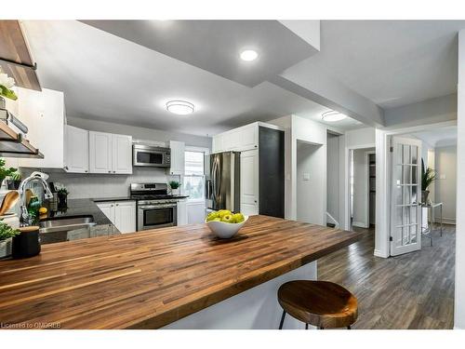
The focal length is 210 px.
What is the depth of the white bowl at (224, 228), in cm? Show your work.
Opposite edges: (206, 224), (248, 218)
Actual span: about 24.7 cm
Span in the image = sqrt((248 - 206)^2 + (224 - 218)^2) = 42 px
Depth = focal length * actual span / span in the image = 210 * 24.7 / 42 = 123.5 cm
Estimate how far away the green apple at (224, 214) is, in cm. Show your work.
Opposite edges: (218, 212), (232, 214)
Actual span: about 8.8 cm
Span in the image = sqrt((232 - 218)^2 + (214 - 212)^2) = 14 px
Depth = focal length * actual span / span in the image = 210 * 8.8 / 14 = 132.0 cm
